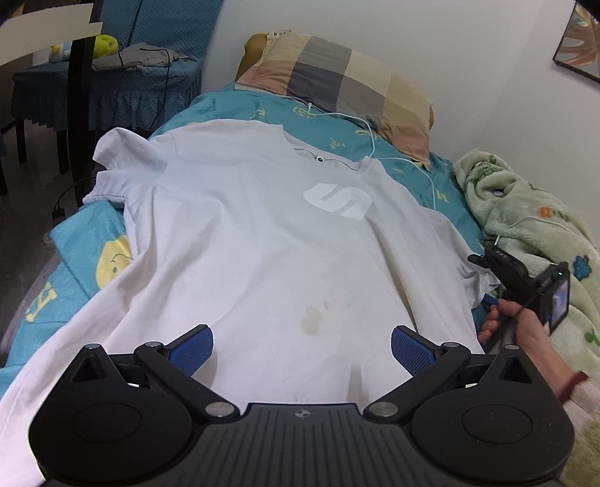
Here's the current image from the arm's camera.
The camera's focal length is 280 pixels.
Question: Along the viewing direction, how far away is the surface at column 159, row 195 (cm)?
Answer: Maybe 27.0 centimetres.

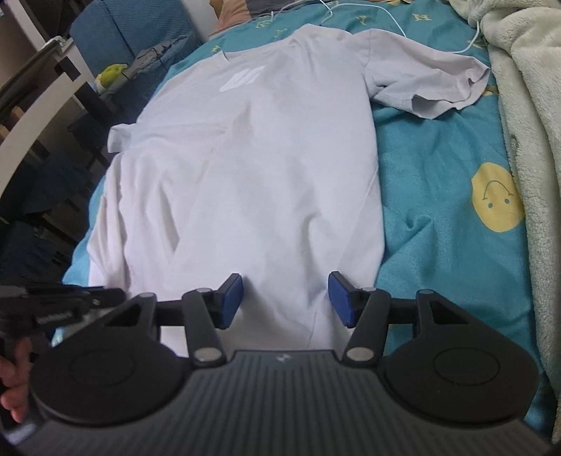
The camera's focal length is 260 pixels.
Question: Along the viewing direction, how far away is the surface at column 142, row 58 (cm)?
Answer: Maybe 85.5 centimetres.

